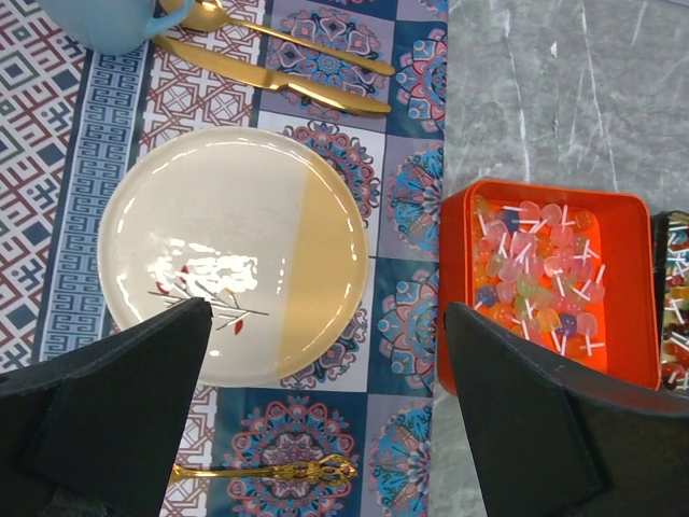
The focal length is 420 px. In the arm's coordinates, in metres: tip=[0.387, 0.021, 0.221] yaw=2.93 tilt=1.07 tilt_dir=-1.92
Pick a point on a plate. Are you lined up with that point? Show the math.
Plate: pixel (216, 215)
Where the gripper would land if lowered straight down: (278, 323)
Error right in the image ≈ -0.052 m
Error up in the image ≈ 0.084 m
Image right, in the arm's axes = (cos(yaw), sin(yaw)) = (cos(2.93), sin(2.93)) = (-0.978, 0.210)
Image up, in the arm's axes = (-sin(yaw), cos(yaw)) = (-0.210, -0.978)
Move = error right × image right + error up × image up = -0.052 × (-0.978, 0.210) + 0.084 × (-0.210, -0.978) = (0.033, -0.093) m
Target = tip + move = (0.387, 0.021) + (0.033, -0.093) = (0.420, -0.072) m
Distance to move = √(0.033² + (-0.093)²) = 0.099 m
Lined up (within 0.02 m)? 0.099 ≥ 0.02, so no
